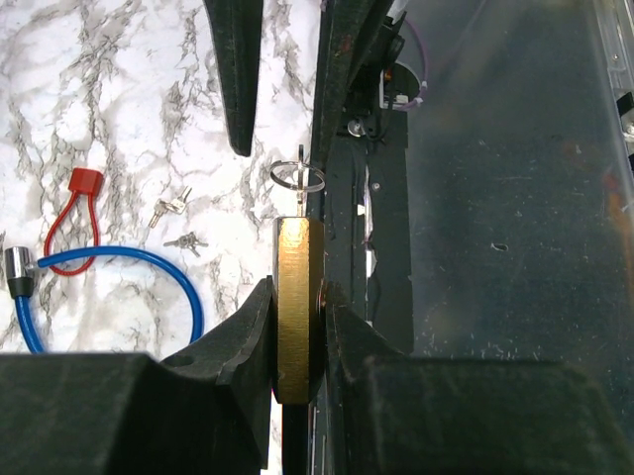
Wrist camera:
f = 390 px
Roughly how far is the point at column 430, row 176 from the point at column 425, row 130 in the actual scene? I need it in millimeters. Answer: 81 mm
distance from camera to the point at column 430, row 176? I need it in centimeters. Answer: 58.1 cm
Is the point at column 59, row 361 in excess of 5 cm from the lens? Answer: Nope
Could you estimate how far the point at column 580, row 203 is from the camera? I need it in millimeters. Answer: 602 mm
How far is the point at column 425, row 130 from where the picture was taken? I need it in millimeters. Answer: 606 mm
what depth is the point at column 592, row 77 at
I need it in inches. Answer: 27.0 in
